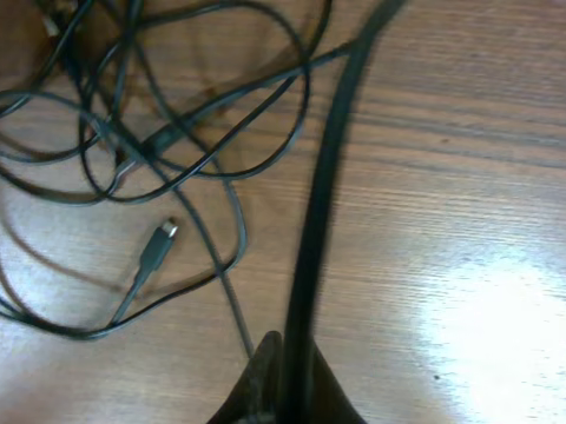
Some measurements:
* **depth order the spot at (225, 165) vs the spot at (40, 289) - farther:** The spot at (40, 289)
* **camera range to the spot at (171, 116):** 20cm
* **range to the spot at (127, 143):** 21cm
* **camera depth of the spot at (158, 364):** 25cm
